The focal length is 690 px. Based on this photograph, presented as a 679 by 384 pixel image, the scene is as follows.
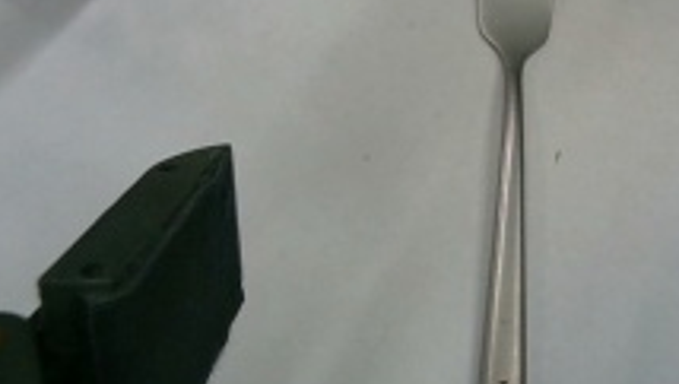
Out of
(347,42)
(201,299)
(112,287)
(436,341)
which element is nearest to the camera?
(112,287)

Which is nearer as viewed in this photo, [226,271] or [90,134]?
[226,271]

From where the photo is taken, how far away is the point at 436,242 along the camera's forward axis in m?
0.188

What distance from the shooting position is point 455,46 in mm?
205

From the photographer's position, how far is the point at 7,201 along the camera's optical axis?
0.621 ft

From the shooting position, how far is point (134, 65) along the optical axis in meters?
0.201

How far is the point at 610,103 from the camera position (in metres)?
0.201

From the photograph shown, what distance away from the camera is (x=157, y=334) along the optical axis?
0.078 meters

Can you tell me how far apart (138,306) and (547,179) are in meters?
0.146

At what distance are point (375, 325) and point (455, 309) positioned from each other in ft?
0.070

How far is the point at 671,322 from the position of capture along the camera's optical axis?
0.183m

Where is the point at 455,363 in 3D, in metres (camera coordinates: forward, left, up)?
(0.180, -0.030, -0.044)

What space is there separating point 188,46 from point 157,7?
16 millimetres

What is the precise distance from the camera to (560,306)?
18.4 cm

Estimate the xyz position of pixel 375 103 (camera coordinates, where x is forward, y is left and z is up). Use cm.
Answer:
(19.9, -1.1, 2.6)

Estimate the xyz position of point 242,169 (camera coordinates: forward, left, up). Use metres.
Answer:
(0.193, 0.026, 0.006)

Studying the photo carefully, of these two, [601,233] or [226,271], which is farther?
[601,233]

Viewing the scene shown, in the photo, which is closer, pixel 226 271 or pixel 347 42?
pixel 226 271

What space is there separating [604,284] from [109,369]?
15.0cm

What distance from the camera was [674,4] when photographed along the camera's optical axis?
211mm

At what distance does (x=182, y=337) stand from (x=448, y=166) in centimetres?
12.3

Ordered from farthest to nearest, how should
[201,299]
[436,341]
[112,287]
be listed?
[436,341], [201,299], [112,287]

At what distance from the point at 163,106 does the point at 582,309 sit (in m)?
0.128
